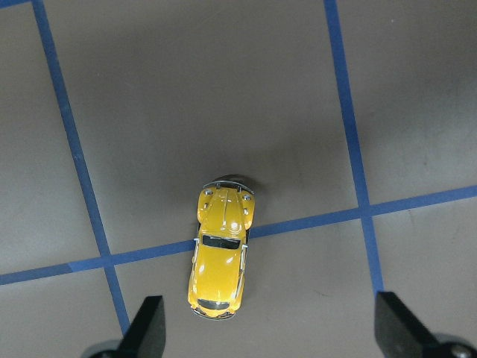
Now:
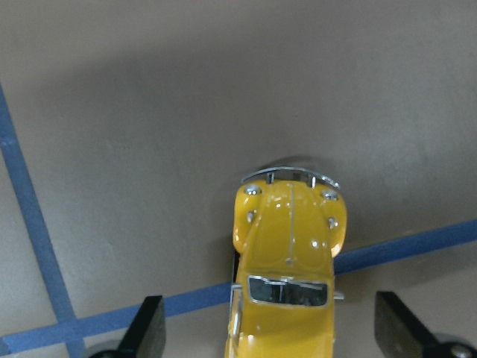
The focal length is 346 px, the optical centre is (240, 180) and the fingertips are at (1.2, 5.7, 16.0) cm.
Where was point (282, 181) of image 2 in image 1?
[224, 188]
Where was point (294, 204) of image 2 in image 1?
[227, 201]
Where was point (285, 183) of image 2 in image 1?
[225, 189]
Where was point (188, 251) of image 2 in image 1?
[174, 220]
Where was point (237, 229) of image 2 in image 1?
[199, 211]
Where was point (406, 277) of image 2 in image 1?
[288, 242]
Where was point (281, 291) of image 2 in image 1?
[217, 241]
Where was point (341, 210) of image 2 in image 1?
[252, 205]
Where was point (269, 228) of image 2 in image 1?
[214, 212]
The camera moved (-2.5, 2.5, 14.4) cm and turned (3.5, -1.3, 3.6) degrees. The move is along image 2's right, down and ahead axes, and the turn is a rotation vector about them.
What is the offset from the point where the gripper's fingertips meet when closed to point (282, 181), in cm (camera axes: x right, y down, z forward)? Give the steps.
Match in image 1: (224, 188)
Lens distortion: small
With the camera's turn undone = (224, 188) rotated by (-3.5, 1.3, -3.6) degrees = (233, 210)
Shift in x = 233 - 282 = -49 px
Pixels from centre = 233 - 240 = -7 px
Depth = (focal length × move right - pixels from centre × move ahead) / shift = (346 × (-2.5) - (-7) × 14.4) / (-49) = (-865 - (-100.8)) / (-49) = -764.2 / (-49) = 15.6 cm
Right of the camera = (x - centre x) × depth / focal length = (282 - 240) × 15.6 / 346 = 1.9 cm
Down from the camera = (y - centre y) × depth / focal length = (181 - 180) × 15.6 / 346 = 0.0 cm
Offset = (right, down, depth) - fingertips = (1.9, 0.0, 15.6) - (1.2, 5.7, 16.0) = (0.7, -5.7, -0.4) cm
Between the fingers? no
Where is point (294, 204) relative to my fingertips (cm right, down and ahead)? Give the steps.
Match in image 1: (227, 201)
Lens distortion: small
With the camera's turn undone = (227, 201) rotated by (-3.5, 1.3, -3.6) degrees = (237, 223)
Shift in x = 237 - 294 = -57 px
Pixels from centre = 237 - 240 = -3 px
Depth = (focal length × move right - pixels from centre × move ahead) / shift = (346 × (-2.5) - (-3) × 14.4) / (-57) = (-865 - (-43.2)) / (-57) = -821.8 / (-57) = 14.4 cm
Right of the camera = (x - centre x) × depth / focal length = (294 - 240) × 14.4 / 346 = 2.2 cm
Down from the camera = (y - centre y) × depth / focal length = (204 - 180) × 14.4 / 346 = 1.0 cm
Offset = (right, down, depth) - fingertips = (2.2, 1.0, 14.4) - (1.2, 5.7, 16.0) = (1.0, -4.7, -1.6) cm
Between the fingers? no
